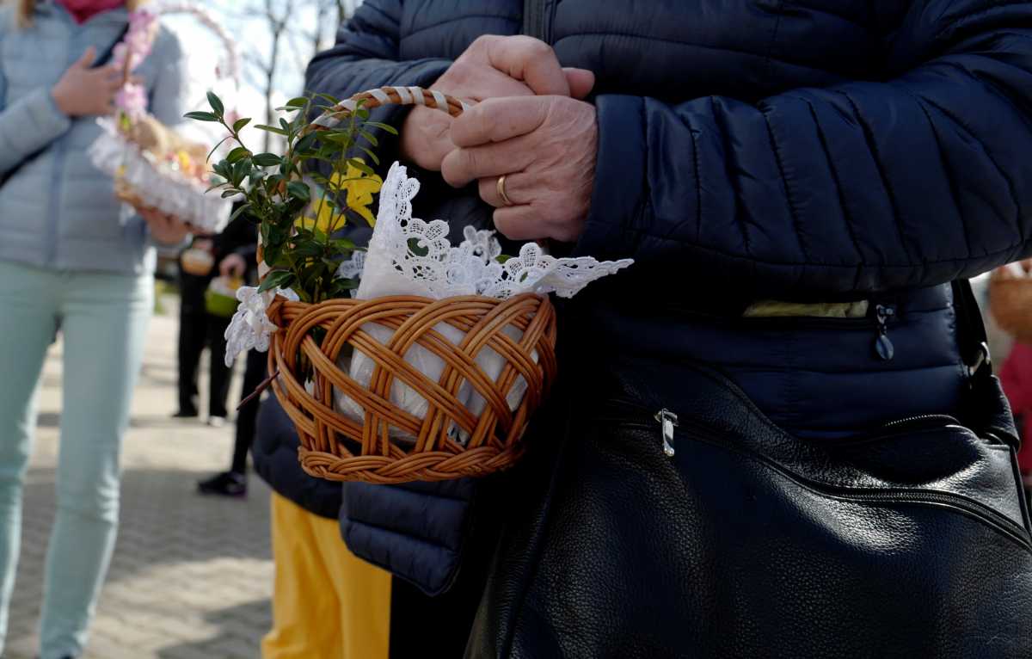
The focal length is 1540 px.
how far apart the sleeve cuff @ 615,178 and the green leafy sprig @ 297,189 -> Approximately 206 mm
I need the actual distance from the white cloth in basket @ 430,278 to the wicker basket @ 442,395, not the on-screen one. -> Approximately 75 mm
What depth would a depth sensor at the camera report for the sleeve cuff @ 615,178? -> Approximately 999 mm
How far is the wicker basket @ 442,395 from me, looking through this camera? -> Approximately 946 mm
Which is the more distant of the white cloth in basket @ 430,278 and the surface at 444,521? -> The surface at 444,521
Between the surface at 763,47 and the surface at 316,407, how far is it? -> Approximately 409 mm
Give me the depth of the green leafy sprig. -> Approximately 990 mm
